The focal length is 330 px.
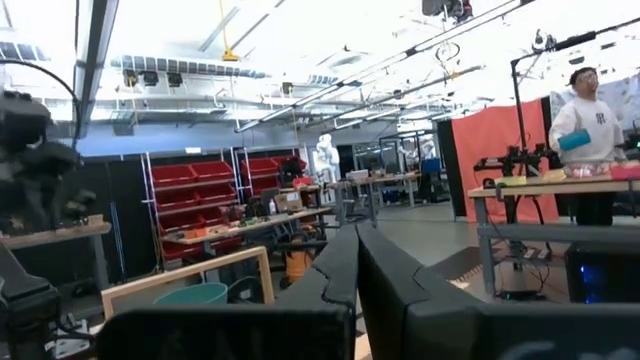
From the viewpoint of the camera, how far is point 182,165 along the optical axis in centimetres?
392.7

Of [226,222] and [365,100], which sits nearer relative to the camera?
[226,222]

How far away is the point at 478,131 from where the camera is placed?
4.094 meters

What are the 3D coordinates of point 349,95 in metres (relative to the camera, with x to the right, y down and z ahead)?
(0.450, -1.393, 5.230)

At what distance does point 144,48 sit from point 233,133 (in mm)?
1890

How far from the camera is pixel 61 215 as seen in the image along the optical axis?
50.7 cm

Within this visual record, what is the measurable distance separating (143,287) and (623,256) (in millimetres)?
2123

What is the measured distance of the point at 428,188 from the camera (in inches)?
228.02

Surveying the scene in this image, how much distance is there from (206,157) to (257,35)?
1693 mm

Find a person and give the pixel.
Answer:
(590, 115)

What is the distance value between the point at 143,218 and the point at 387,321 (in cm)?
432.0

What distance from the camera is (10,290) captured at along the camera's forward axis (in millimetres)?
545

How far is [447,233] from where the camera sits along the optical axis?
13.280 feet

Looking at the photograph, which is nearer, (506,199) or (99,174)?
(506,199)

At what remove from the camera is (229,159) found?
448.6 centimetres

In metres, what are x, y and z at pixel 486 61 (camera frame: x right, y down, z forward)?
(2.388, -1.737, 4.632)

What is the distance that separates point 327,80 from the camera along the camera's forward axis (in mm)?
4774

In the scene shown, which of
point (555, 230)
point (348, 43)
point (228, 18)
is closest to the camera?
point (555, 230)
